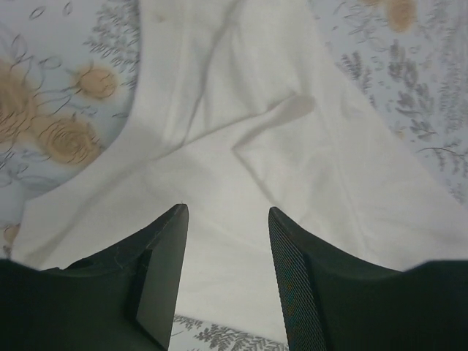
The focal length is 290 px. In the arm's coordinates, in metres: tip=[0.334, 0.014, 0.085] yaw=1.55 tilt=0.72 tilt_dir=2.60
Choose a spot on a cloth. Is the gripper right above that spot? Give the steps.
Cloth: pixel (260, 126)
Spot straight below the gripper: (192, 183)
Error right in the picture ≈ 0.050 m
Error up in the picture ≈ 0.039 m
Picture right, in the arm's axes = (cos(yaw), sin(yaw)) = (cos(1.55), sin(1.55)) = (0.021, 1.000)
Picture up, in the arm's axes = (-sin(yaw), cos(yaw)) = (-1.000, 0.021)
Move = error right * picture right + error up * picture up = 0.050 * (0.021, 1.000) + 0.039 * (-1.000, 0.021) = (-0.038, 0.051) m
Goal = tip + move = (0.334, 0.014) + (-0.038, 0.051) = (0.296, 0.065) m
Length of the move = sqrt((-0.038)^2 + 0.051^2) = 0.064 m
Lined up (within 0.02 m)? 0.064 >= 0.02, so no
